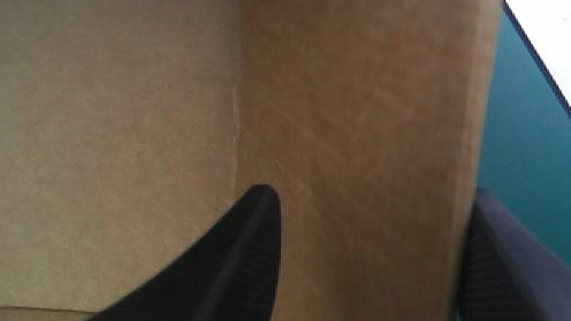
How far laterally do the gripper fingers have to travel to be aligned with the box at (x=220, y=24), in inches? No need to be exact.
=> Left by 2 inches
What is the projected distance from the fingertips to the box at (x=220, y=24) along the approach direction, in inches? No need to be exact.
=> ~3 inches
To aim at the box at (x=220, y=24), must I shift up or down in what my camera sees?
=> Up
